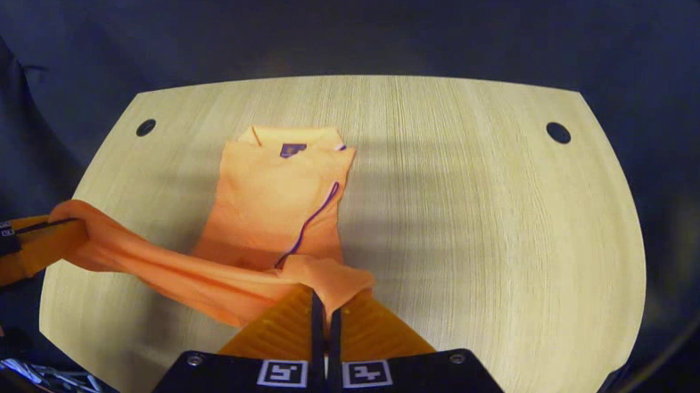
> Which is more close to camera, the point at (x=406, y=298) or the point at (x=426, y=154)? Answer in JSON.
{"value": "point at (x=406, y=298)"}
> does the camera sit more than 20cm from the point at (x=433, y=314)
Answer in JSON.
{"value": true}
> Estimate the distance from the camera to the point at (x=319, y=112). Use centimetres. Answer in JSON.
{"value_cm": 48.6}
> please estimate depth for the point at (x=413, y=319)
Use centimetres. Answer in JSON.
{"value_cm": 30.0}
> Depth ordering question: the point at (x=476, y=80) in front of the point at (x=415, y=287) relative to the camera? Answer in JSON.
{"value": false}
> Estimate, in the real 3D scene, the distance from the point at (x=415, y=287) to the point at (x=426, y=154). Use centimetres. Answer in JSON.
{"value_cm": 22.2}
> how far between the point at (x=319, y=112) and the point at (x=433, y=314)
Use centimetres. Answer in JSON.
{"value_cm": 40.5}
